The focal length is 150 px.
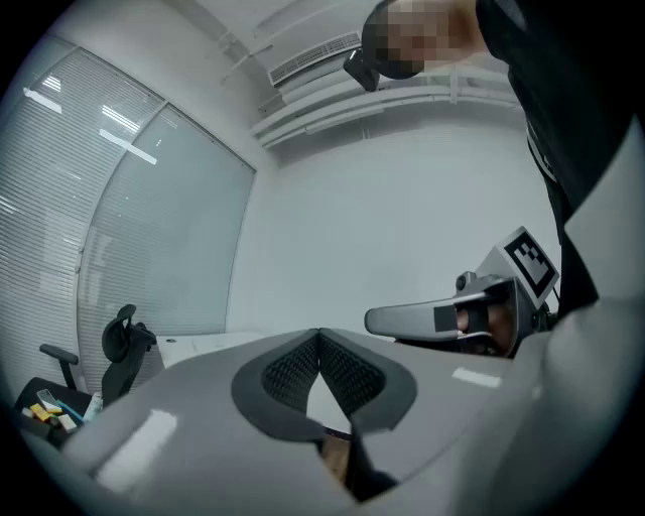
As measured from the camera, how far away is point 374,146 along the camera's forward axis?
3.992 ft

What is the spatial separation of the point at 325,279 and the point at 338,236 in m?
0.346

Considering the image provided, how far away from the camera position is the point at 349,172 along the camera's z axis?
4.120ft

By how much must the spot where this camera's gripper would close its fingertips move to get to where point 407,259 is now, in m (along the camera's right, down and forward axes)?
(0.551, -0.039, 0.803)

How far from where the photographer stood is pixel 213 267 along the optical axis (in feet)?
3.422

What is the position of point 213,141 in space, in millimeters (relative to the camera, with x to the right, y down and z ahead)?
(-938, -1003, 955)

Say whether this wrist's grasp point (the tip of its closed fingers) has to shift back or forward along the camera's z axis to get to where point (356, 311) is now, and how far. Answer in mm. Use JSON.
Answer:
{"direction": "forward", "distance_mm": 861}

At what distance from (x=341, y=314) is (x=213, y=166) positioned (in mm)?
1554

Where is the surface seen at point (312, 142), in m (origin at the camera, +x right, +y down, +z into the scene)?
(-0.106, -1.390, 1.581)

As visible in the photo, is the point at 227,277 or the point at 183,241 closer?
the point at 183,241

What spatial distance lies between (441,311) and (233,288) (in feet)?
4.582

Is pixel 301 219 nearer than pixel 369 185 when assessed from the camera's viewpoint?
No

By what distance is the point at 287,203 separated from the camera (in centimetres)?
147.7

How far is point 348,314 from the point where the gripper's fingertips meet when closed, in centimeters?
95.6

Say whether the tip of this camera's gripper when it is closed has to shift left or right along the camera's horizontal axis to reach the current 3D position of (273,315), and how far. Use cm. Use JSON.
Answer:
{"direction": "left", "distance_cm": 42.4}

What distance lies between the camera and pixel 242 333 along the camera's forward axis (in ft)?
3.740

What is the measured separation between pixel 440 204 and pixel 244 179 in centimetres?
170.3

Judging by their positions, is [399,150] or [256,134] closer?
[399,150]

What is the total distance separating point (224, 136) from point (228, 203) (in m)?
0.652

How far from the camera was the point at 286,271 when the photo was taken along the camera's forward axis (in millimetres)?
1280

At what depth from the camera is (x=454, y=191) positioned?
852mm

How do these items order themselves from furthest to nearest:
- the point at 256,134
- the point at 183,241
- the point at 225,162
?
the point at 256,134 > the point at 225,162 > the point at 183,241

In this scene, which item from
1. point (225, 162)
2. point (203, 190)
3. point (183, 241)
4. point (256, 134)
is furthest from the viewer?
point (256, 134)

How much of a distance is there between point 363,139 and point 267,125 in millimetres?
994

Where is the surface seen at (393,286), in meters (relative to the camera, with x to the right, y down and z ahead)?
(0.459, 0.188, 0.911)

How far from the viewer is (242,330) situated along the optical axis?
1.209 m

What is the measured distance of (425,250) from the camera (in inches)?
34.43
